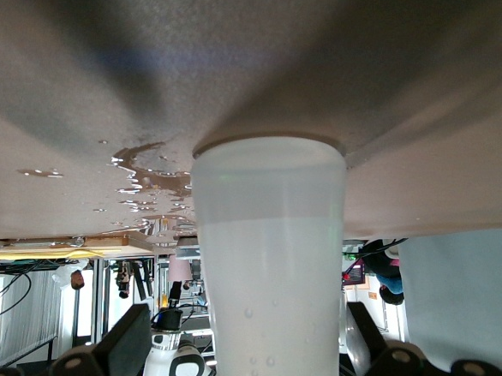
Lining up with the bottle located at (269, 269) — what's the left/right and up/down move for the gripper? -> Go 1.0 cm right and 3.4 cm up.
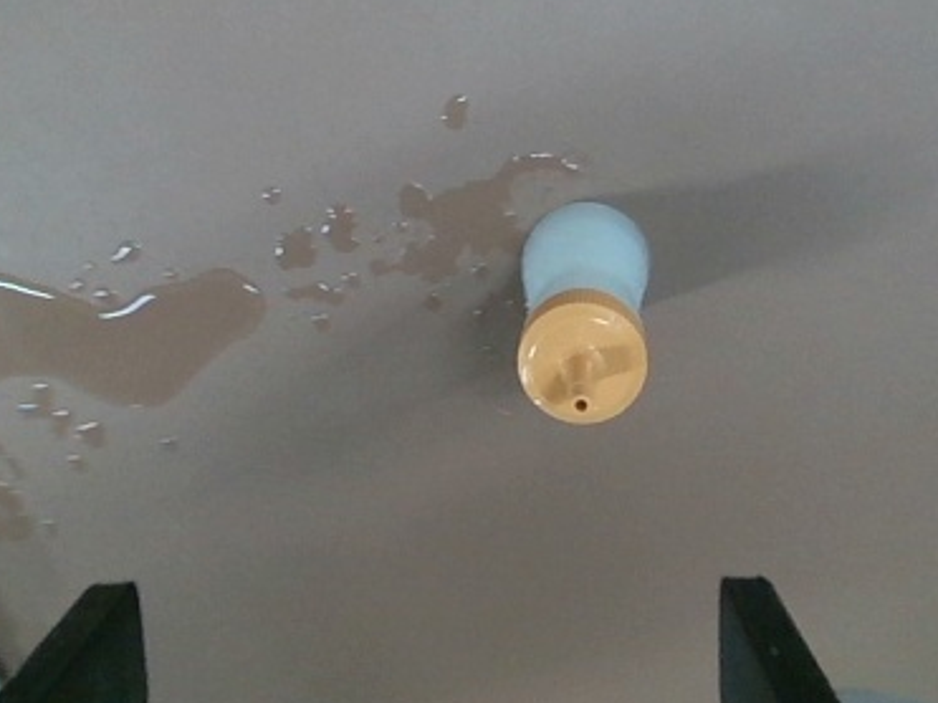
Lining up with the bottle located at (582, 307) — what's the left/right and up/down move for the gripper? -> Go 4.7 cm right and 0.4 cm up.
